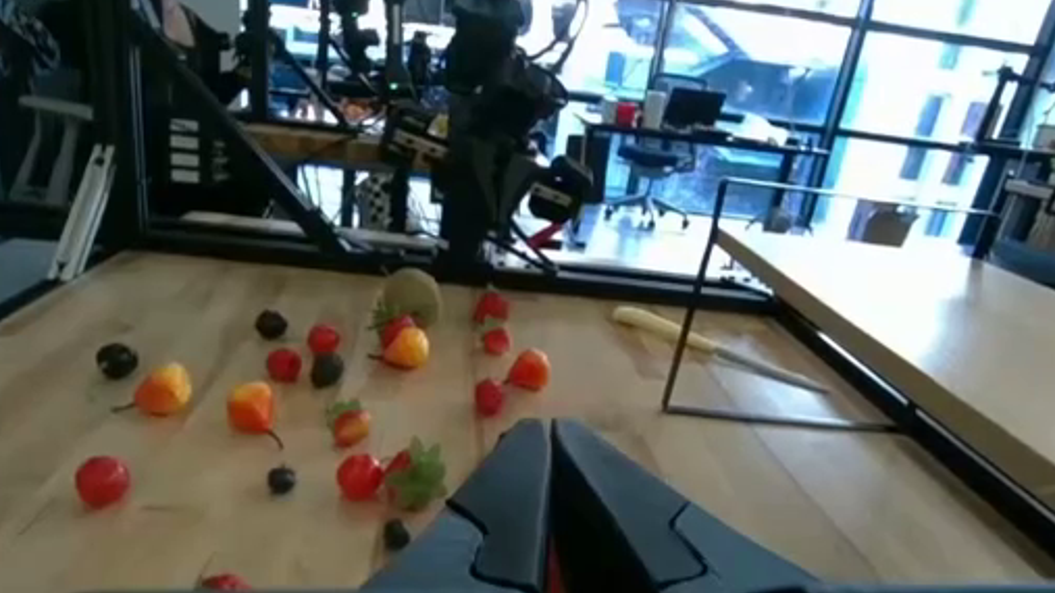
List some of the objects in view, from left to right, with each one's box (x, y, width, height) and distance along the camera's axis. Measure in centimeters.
- red strawberry: [75, 456, 56, 54]; 34.0 cm
- blueberry: [254, 310, 35, 29]; 55.4 cm
- red strawberry: [266, 347, 36, 36]; 49.2 cm
- blueberry: [266, 466, 29, 29]; 37.3 cm
- red strawberry: [308, 325, 33, 29]; 53.0 cm
- red strawberry: [327, 399, 43, 48]; 42.6 cm
- red strawberry: [337, 454, 48, 47]; 37.1 cm
- brown kiwi: [381, 268, 62, 61]; 61.5 cm
- blueberry: [383, 518, 29, 33]; 34.4 cm
- red strawberry: [385, 439, 60, 73]; 36.8 cm
- red strawberry: [472, 289, 38, 36]; 64.0 cm
- red strawberry: [474, 379, 32, 37]; 48.5 cm
- red strawberry: [481, 318, 31, 38]; 59.4 cm
- red strawberry: [508, 350, 43, 41]; 52.6 cm
- black office chair: [603, 73, 104, 156]; 334.7 cm
- knife with yellow handle: [612, 306, 216, 87]; 69.0 cm

